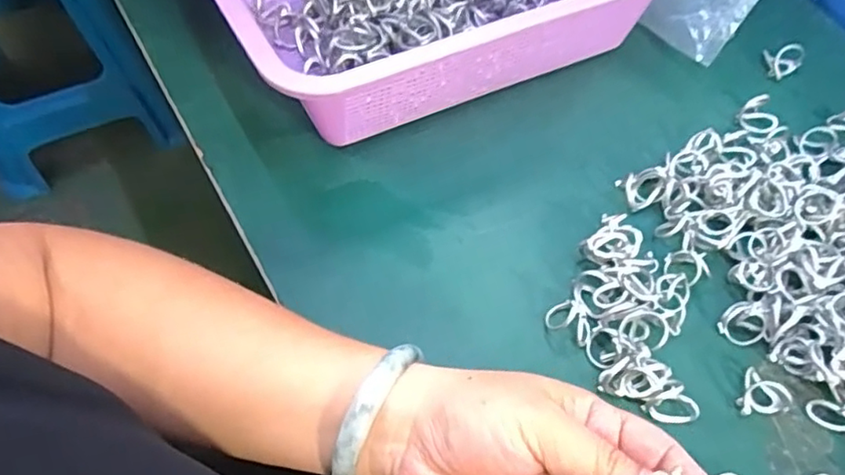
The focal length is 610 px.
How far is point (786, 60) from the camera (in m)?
0.453
